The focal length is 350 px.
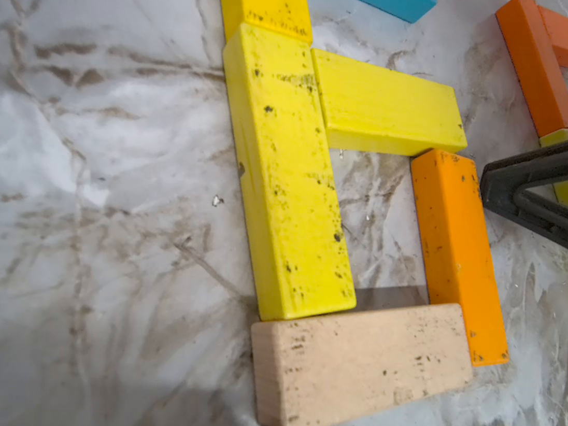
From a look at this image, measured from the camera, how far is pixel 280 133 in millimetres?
115

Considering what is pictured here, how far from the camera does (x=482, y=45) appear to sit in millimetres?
261

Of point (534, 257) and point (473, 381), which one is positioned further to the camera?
point (534, 257)

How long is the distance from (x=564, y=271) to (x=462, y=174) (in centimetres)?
13.0

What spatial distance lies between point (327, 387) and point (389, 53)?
0.158 meters

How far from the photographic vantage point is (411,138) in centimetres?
15.8

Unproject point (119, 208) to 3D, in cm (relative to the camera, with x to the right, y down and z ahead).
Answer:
(-4.6, -0.1, 9.2)

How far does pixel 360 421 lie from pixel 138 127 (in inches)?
4.62

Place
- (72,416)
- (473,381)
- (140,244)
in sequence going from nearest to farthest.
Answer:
1. (72,416)
2. (140,244)
3. (473,381)

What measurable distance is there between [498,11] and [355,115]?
0.212 metres

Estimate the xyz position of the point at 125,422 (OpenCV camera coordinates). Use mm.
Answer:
(-40, 49, 78)

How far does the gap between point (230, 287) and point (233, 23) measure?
0.276ft

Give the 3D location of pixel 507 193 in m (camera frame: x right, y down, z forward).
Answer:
(0.103, -0.007, 0.185)

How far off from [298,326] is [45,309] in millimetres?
66

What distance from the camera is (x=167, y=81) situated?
0.369ft

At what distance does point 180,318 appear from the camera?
94 mm

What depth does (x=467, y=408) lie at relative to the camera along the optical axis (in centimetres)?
15.6

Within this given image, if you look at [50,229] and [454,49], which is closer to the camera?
[50,229]

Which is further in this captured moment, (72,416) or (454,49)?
(454,49)

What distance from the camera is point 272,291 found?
0.336ft

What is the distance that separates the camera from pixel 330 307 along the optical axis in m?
0.108

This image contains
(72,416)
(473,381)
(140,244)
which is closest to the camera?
(72,416)

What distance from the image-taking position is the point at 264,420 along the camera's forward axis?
0.313ft
